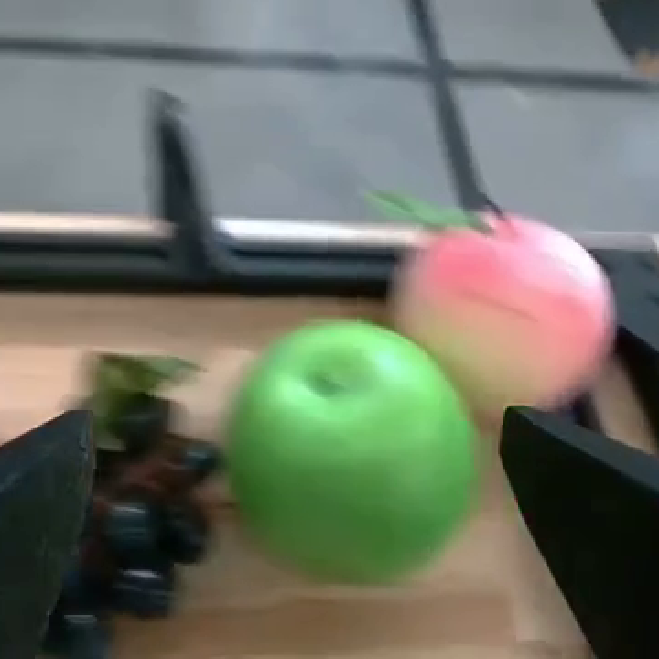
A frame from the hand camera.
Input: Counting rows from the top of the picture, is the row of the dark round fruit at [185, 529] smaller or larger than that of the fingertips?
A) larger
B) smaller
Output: A) larger
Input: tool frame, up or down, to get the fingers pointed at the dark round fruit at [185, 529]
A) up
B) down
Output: B) down
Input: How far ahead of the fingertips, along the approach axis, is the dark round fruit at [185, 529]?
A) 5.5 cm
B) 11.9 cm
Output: A) 5.5 cm
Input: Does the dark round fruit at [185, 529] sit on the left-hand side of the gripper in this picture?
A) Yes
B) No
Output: A) Yes
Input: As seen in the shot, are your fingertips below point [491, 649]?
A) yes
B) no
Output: B) no
